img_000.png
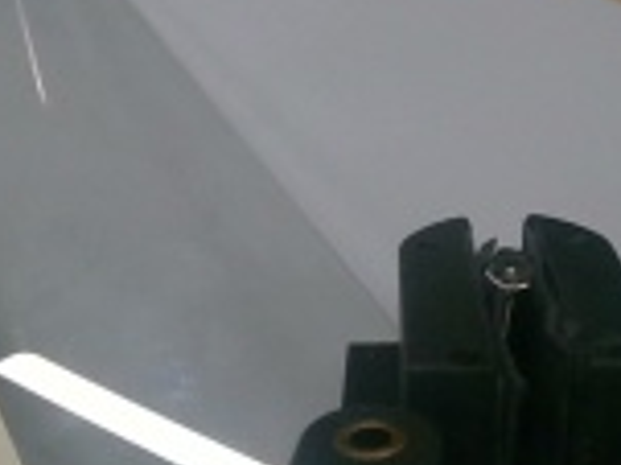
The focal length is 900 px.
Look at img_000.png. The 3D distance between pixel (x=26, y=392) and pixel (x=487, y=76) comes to 15 centimetres.
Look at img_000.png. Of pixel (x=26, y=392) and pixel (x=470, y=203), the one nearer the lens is pixel (x=26, y=392).
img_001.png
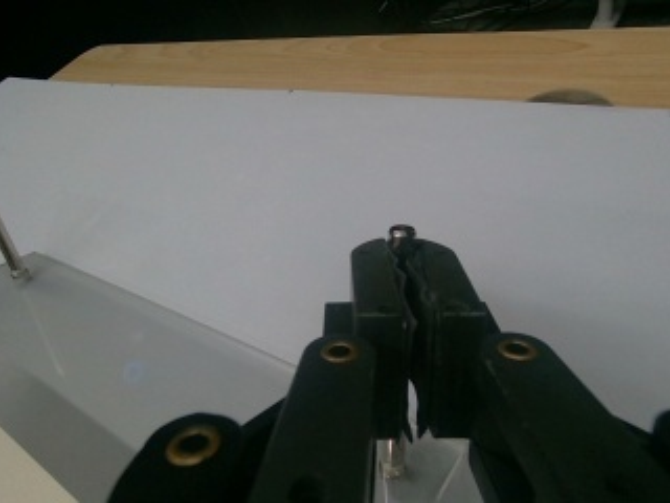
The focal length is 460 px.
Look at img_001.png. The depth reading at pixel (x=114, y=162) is 30 centimetres.
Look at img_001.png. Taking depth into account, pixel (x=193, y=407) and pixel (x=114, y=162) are 20 centimetres apart.
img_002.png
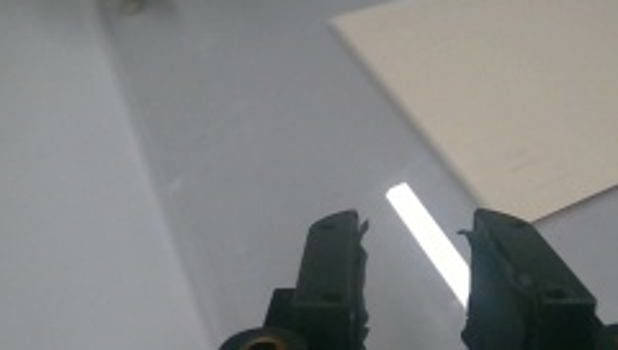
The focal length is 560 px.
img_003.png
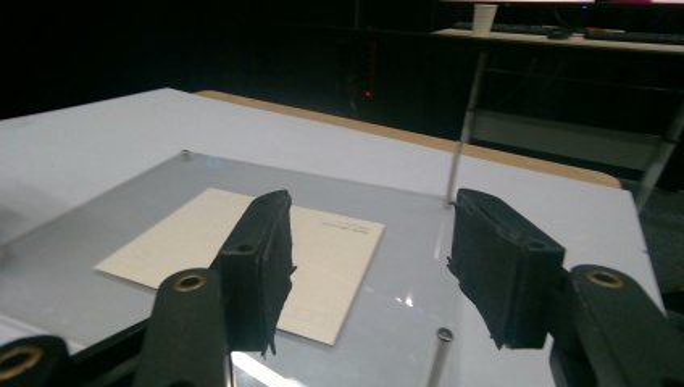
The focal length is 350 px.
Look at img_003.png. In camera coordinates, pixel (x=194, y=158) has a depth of 43 centimetres.
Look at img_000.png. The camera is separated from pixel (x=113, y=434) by 18 centimetres.
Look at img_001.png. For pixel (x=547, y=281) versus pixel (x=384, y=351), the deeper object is pixel (x=547, y=281).
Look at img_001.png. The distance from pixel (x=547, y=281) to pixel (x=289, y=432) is 12 centimetres.
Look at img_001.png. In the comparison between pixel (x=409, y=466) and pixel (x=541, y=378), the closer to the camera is pixel (x=541, y=378).
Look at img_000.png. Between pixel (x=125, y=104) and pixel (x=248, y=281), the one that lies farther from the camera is pixel (x=125, y=104).
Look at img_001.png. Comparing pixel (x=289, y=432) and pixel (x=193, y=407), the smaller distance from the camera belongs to pixel (x=289, y=432).
